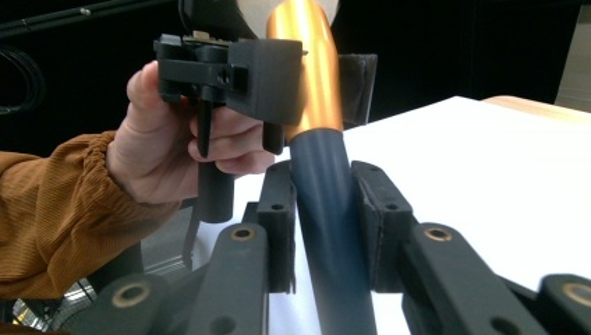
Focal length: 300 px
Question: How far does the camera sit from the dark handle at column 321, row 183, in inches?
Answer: 3.2

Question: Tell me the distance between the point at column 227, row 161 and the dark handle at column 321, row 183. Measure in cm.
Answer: 10.8

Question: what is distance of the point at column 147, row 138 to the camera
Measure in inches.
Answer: 6.9

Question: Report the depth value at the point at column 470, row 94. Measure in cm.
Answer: 136.0

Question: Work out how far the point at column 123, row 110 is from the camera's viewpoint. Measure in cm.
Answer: 110.9

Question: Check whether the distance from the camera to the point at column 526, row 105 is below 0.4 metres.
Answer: No.

